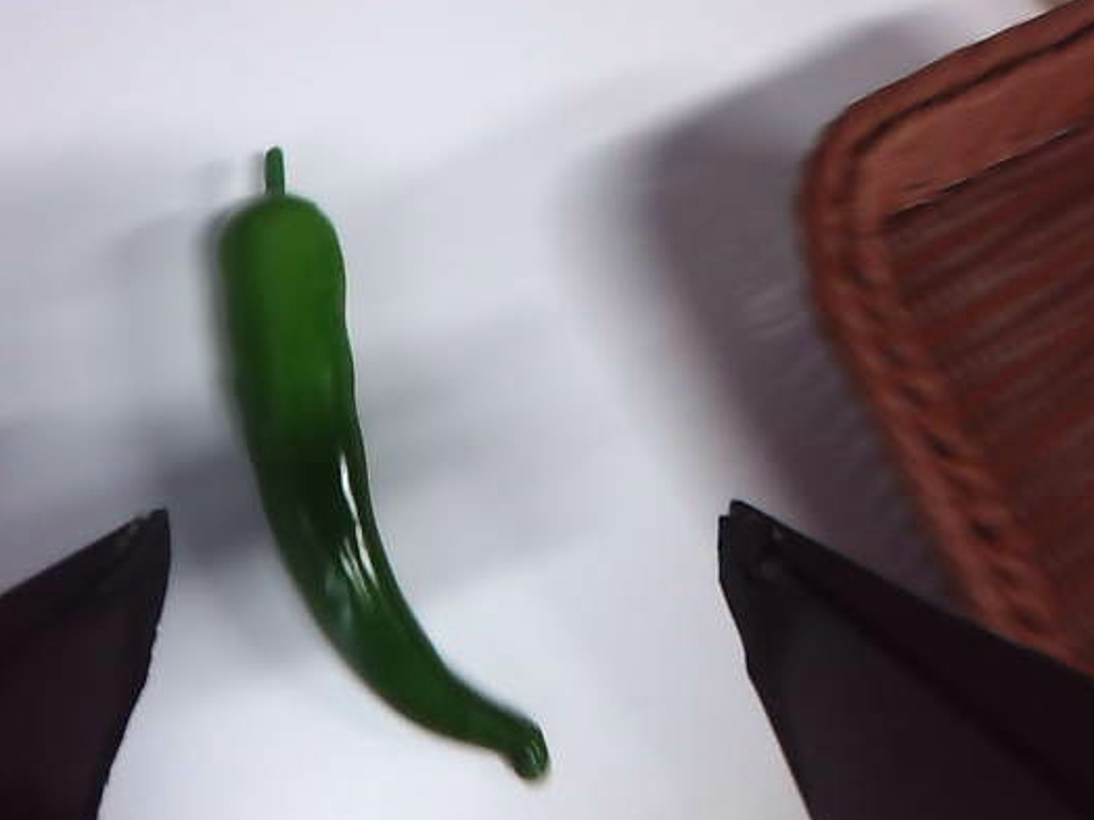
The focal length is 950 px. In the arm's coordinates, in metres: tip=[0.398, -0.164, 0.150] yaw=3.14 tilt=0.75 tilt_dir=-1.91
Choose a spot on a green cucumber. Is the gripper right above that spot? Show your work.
Green cucumber: pixel (329, 473)
Spot straight below the gripper: (307, 608)
Offset right in the picture ≈ 0.000 m
Offset up in the picture ≈ 0.030 m
Picture right, in the arm's axes = (cos(yaw), sin(yaw)) = (cos(3.14), sin(3.14)) = (-1.000, 0.002)
Picture up, in the arm's axes = (-sin(yaw), cos(yaw)) = (-0.002, -1.000)
Move = offset right · picture right + offset up · picture up = 0.000 · (-1.000, 0.002) + 0.030 · (-0.002, -1.000) = (0.000, -0.030) m
New position = tip + move = (0.398, -0.164) + (0.000, -0.030) = (0.398, -0.194) m
Distance to move = √(0.000² + (-0.030)²) = 0.030 m
Lined up (within 0.02 m)? 0.030 ≥ 0.02, so no
